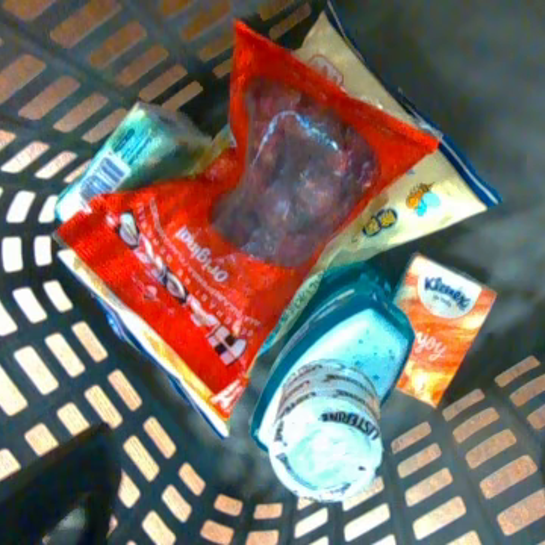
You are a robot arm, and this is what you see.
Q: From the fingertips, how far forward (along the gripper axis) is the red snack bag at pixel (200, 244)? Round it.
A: Roughly 12 centimeters.
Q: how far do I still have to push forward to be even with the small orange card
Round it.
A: Roughly 17 centimeters.
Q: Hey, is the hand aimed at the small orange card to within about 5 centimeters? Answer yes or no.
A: No.
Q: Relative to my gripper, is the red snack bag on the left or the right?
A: Left.
